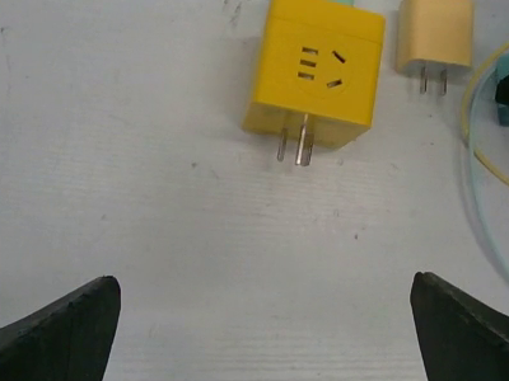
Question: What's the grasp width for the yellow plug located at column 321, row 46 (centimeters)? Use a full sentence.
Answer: Measured across, the yellow plug located at column 321, row 46 comes to 5.8 cm.

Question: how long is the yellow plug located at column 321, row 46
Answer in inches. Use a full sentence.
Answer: The maximum extent of the yellow plug located at column 321, row 46 is roughly 3.5 in.

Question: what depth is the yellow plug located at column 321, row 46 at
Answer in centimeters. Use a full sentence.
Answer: The yellow plug located at column 321, row 46 sits 23.5 cm from the camera.

